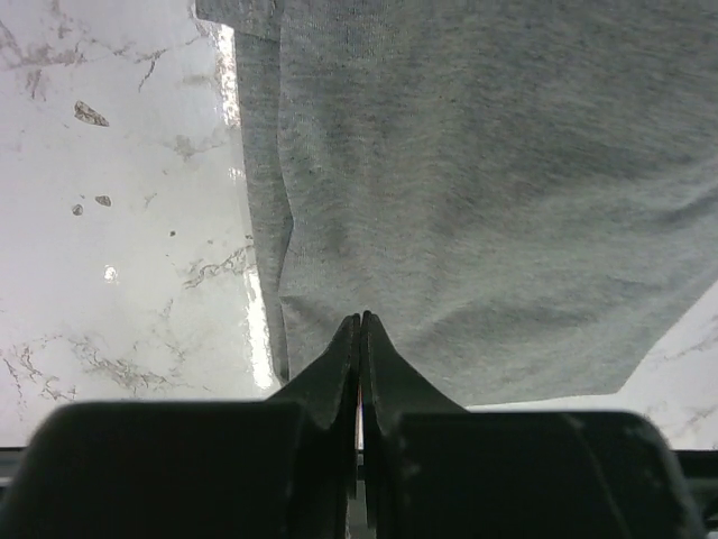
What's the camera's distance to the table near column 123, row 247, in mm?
The distance between the lens and the table near column 123, row 247 is 183 mm.
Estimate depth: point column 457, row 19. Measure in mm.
Looking through the camera, point column 457, row 19 is about 120 mm away.
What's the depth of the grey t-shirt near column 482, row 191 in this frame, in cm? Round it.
The grey t-shirt near column 482, row 191 lies at roughly 15 cm from the camera.
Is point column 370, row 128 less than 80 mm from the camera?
Nope
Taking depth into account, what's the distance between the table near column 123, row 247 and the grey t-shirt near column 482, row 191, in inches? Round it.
The table near column 123, row 247 and the grey t-shirt near column 482, row 191 sit about 6 in from each other.
